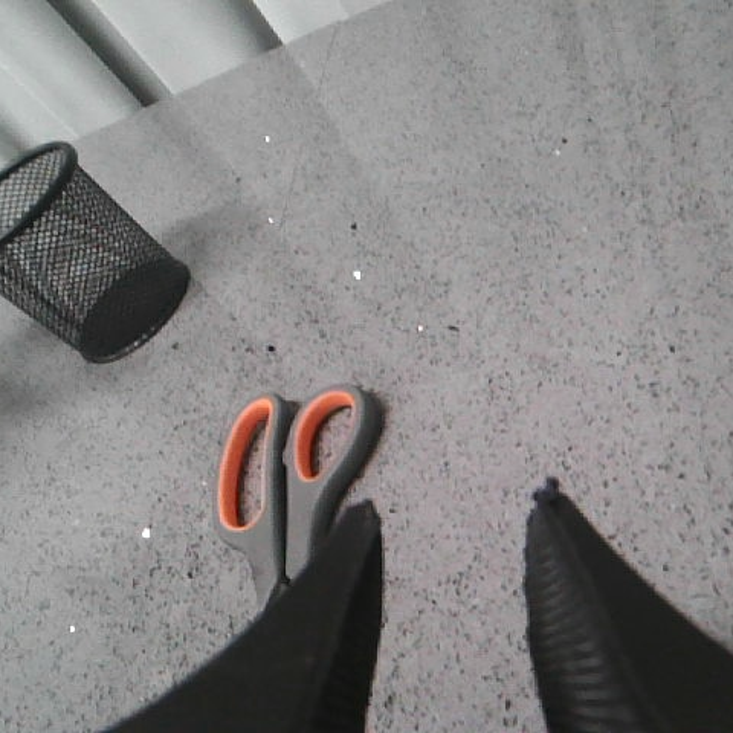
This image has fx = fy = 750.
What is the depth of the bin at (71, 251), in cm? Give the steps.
Real size ≈ 8.0 cm
Opposite edges: (17, 308), (123, 208)
Apparent size = √((123 − 17)² + (308 − 208)²) = 146 px
Depth = focal length × real size / apparent size = 750 × 8.0 / 146 = 41.1 cm
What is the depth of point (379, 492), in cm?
29.8
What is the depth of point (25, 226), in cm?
38.1
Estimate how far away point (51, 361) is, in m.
0.480
